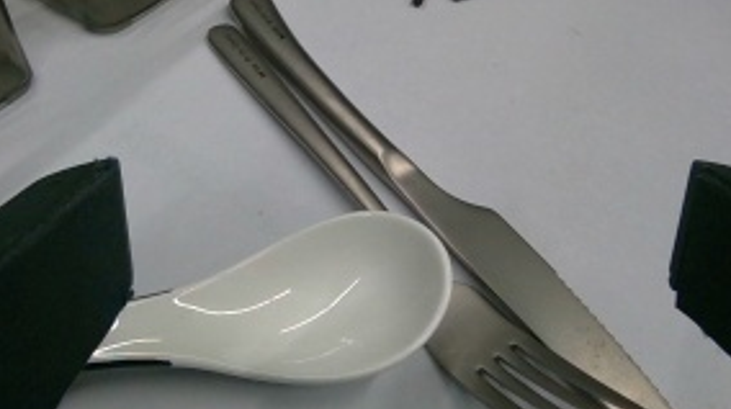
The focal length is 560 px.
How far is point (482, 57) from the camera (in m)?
0.230
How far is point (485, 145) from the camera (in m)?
0.198
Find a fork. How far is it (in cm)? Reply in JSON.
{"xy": [500, 361], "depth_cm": 14.1}
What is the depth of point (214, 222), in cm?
16.6
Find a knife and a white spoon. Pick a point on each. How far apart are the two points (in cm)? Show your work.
Knife: pixel (495, 253), depth ≈ 16.3 cm
White spoon: pixel (325, 307), depth ≈ 14.1 cm
Gap across the image ≈ 4.9 cm
Depth gap = 16.3 - 14.1 = 2.2 cm
Straight-line distance = √(gap across the image² + depth gap²) = √(4.9² + 2.2²) = 5.4 cm
